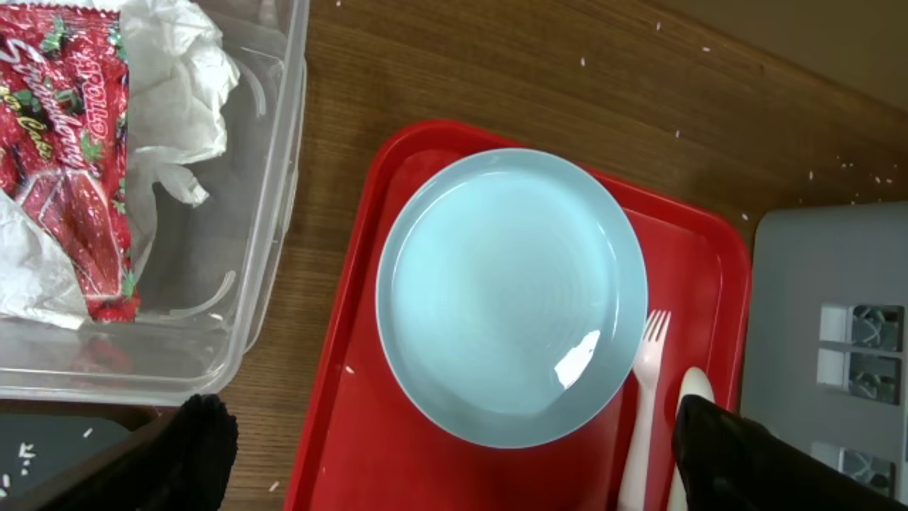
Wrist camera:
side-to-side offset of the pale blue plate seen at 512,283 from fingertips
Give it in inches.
Something like 1.5 inches right.

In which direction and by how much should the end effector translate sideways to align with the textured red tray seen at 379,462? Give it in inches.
Should be 1.8 inches left.

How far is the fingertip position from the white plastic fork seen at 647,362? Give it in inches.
The fingertips are 10.8 inches from the white plastic fork seen at 647,362.

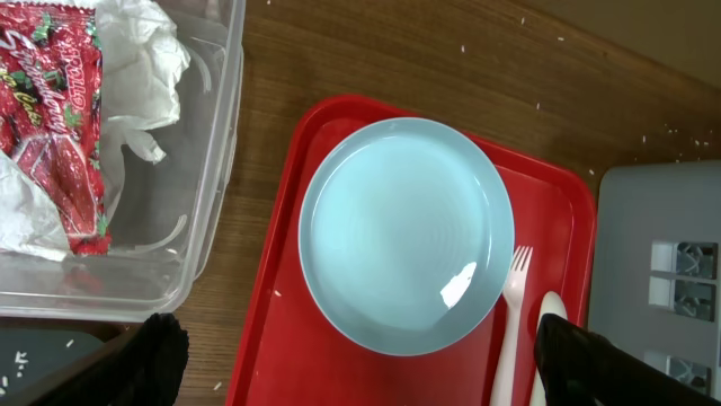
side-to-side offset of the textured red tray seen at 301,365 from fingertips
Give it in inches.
Something like 1.8 inches left.

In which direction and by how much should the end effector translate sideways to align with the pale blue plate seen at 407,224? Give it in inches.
Should be 1.5 inches right.

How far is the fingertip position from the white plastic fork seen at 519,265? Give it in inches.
The fingertips are 11.0 inches from the white plastic fork seen at 519,265.

